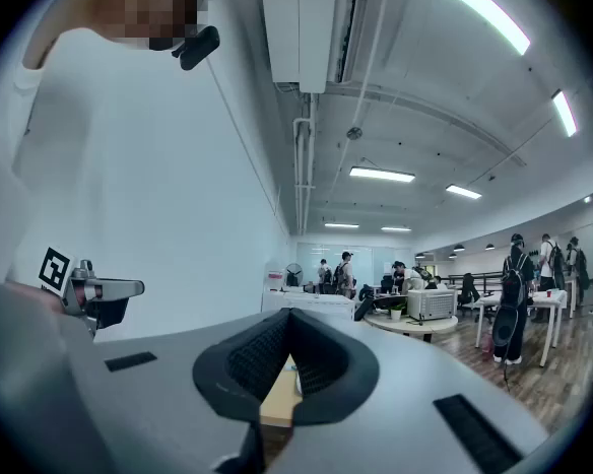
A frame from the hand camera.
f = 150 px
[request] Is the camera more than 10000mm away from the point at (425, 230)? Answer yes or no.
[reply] no
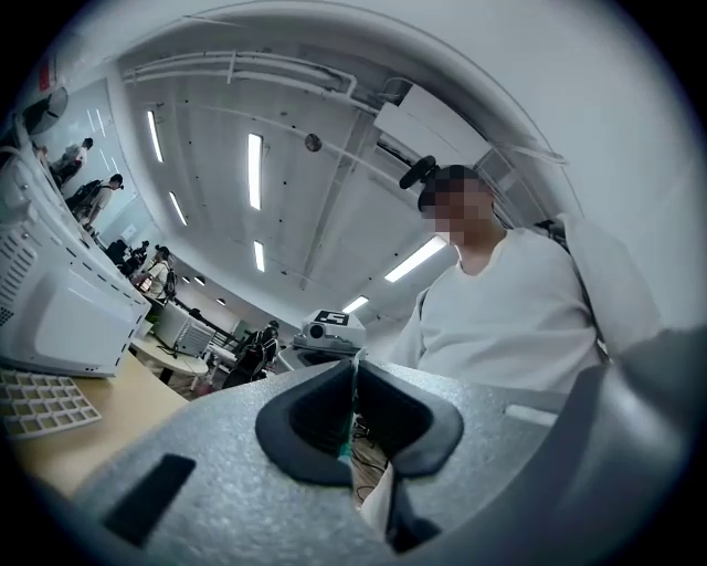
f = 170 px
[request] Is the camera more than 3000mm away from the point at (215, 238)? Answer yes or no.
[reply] yes
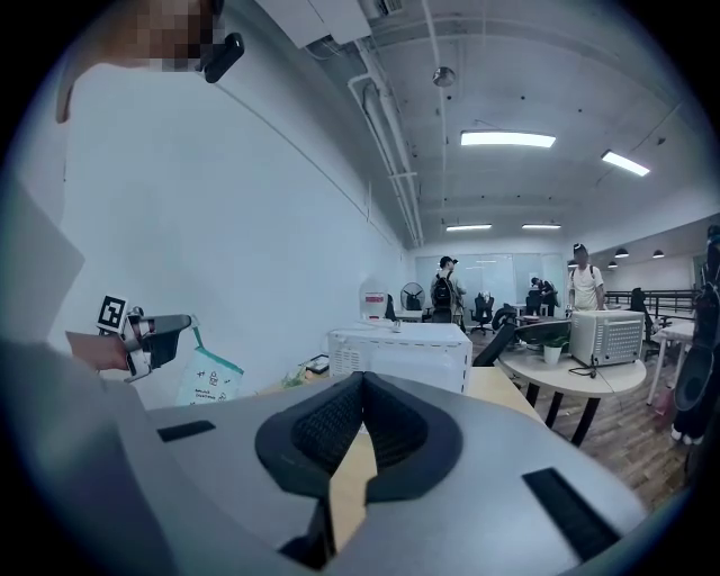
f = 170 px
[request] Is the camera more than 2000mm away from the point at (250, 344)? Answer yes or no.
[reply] no
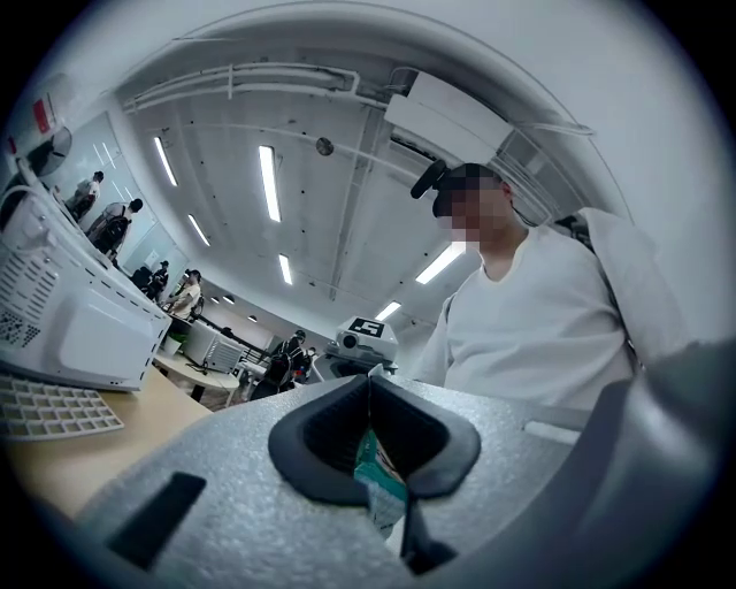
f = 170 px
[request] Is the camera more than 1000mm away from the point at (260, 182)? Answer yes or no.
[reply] yes
